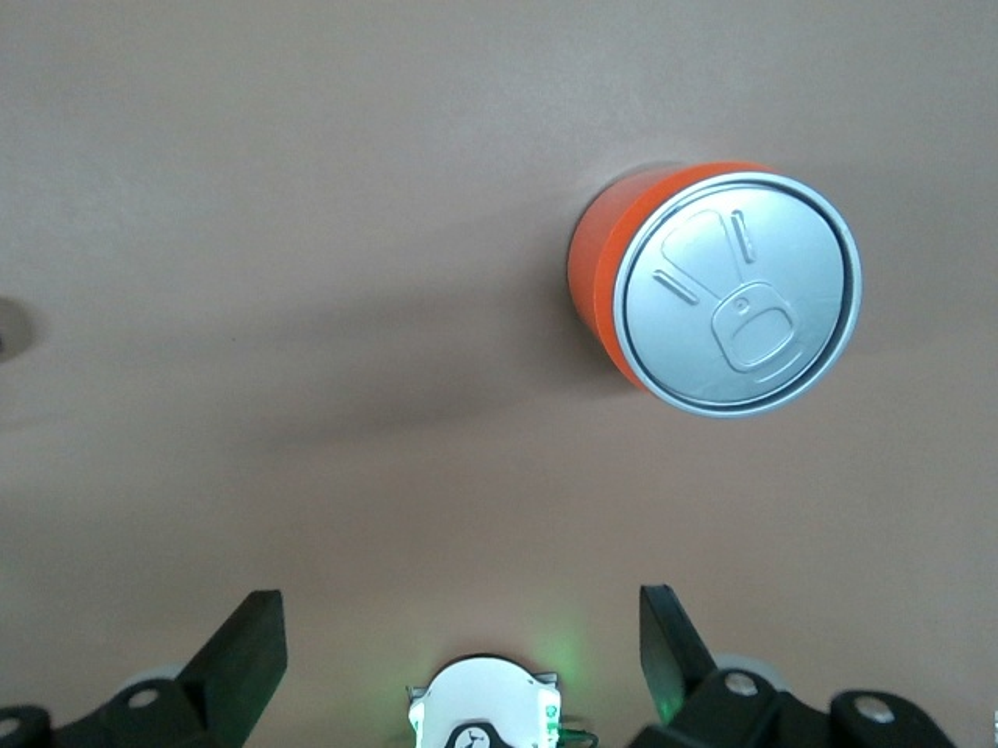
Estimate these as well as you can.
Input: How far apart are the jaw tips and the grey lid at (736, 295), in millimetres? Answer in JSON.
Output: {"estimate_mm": 307}
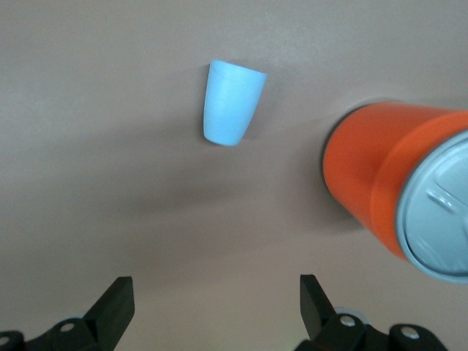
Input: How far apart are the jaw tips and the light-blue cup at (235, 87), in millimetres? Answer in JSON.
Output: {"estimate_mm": 262}
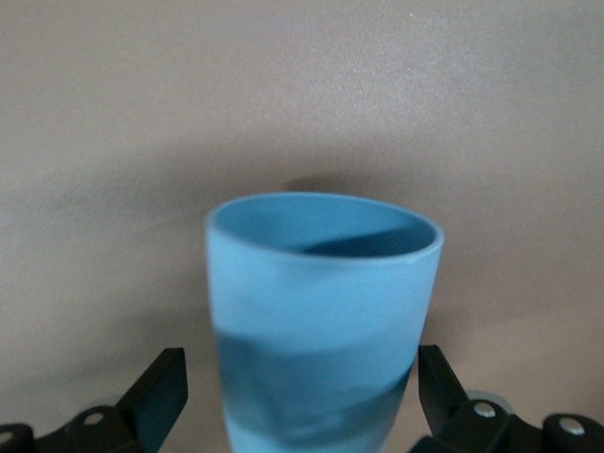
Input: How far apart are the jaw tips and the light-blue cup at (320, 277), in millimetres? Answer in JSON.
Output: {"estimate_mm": 76}
